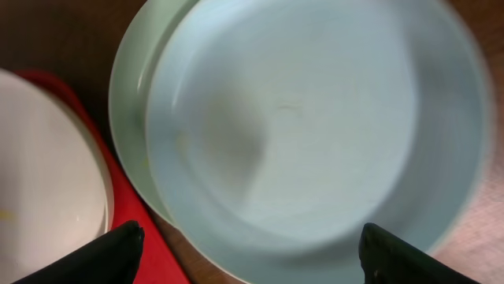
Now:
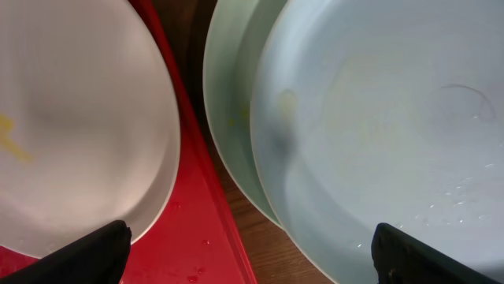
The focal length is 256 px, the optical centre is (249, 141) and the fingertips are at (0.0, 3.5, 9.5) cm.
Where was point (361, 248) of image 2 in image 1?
[254, 243]
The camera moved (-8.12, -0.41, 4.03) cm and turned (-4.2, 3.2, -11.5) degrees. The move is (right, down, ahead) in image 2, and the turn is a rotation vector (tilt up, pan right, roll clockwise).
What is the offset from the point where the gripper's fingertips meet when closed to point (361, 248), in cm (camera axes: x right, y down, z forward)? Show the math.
In image 1: (254, 243)
Lens distortion: small
With the camera's turn undone = (254, 243) rotated by (4.2, -3.2, 11.5) degrees = (222, 220)
Shift in x = 222 - 361 = -139 px
Pixels from centre = 222 - 249 = -27 px
Depth = (focal length * move right - pixels from centre * move ahead) / shift = (256 * (-8.12) - (-27) * 4.03) / (-139) = (-2078.72 - (-108.81)) / (-139) = -1969.91 / (-139) = 14.2 cm
Right of the camera = (x - centre x) * depth / focal length = (361 - 249) * 14.2 / 256 = 6.2 cm
Down from the camera = (y - centre y) * depth / focal length = (248 - 141) * 14.2 / 256 = 5.9 cm
Offset = (right, down, depth) - fingertips = (6.2, 5.9, 14.2) - (0.0, 3.5, 9.5) = (6.2, 2.4, 4.7) cm
Between the fingers? no
